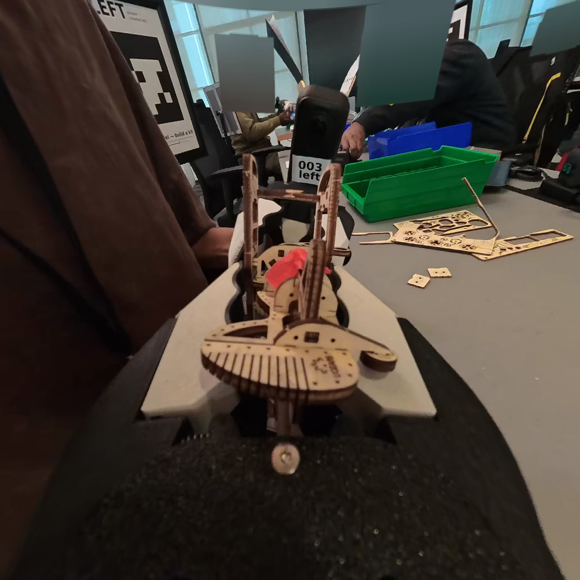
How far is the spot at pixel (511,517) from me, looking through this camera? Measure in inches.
1.8

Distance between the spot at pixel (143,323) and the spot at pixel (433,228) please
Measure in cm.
55.7

